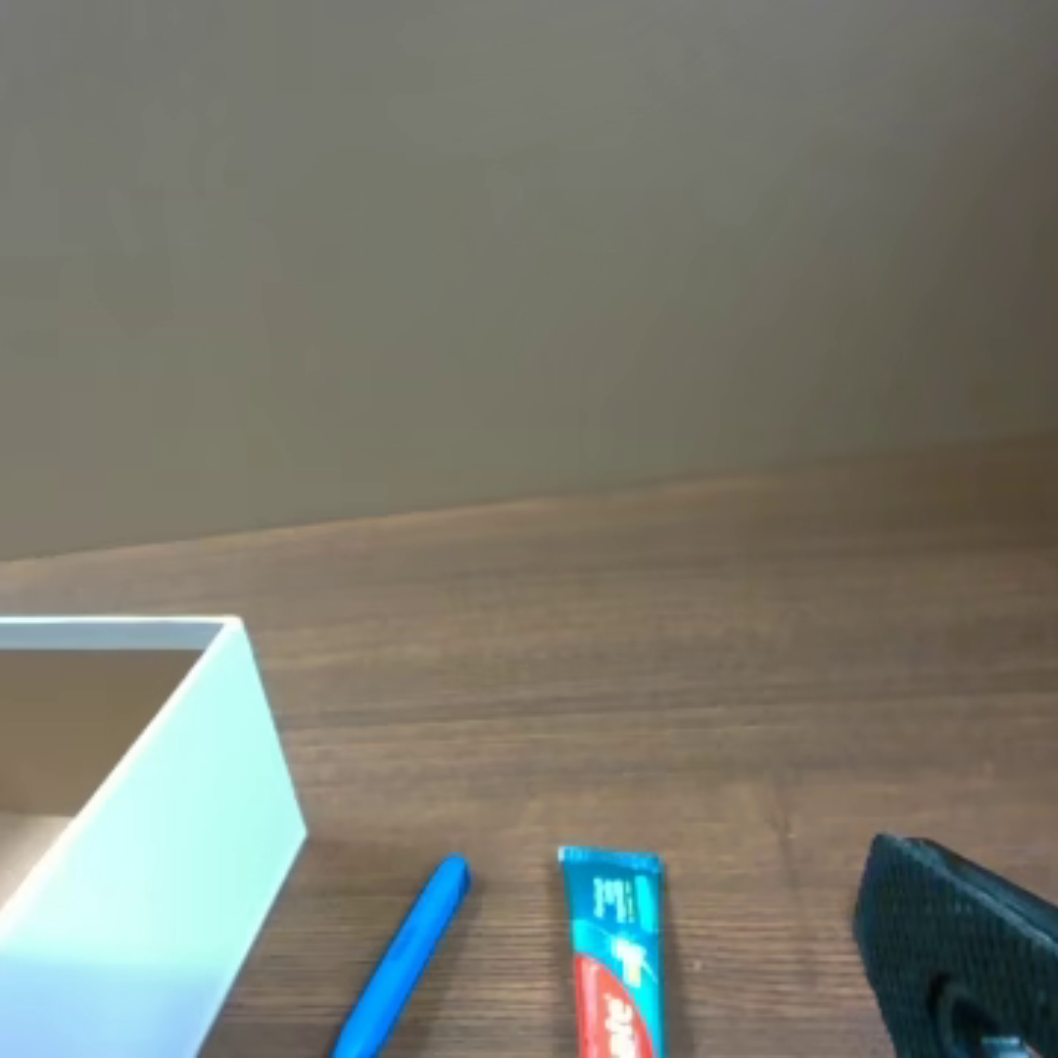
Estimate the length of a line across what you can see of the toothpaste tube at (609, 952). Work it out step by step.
Actual size: about 2.7 cm
Edge pixels: (573, 953), (661, 951)
Size in pixels = sqrt((661 - 573)^2 + (953 - 951)^2) = 88 px
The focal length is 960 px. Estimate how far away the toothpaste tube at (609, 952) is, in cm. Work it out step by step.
Distance from the camera = focal length * actual size / size in pixels = 960 * 2.7 / 88 = 29.5 cm
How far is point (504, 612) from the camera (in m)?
0.50
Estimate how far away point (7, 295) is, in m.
0.60
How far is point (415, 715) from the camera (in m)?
0.44
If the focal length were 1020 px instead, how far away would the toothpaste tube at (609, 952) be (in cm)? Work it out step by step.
Distance from the camera = focal length * actual size / size in pixels = 1020 * 2.7 / 88 = 31.3 cm
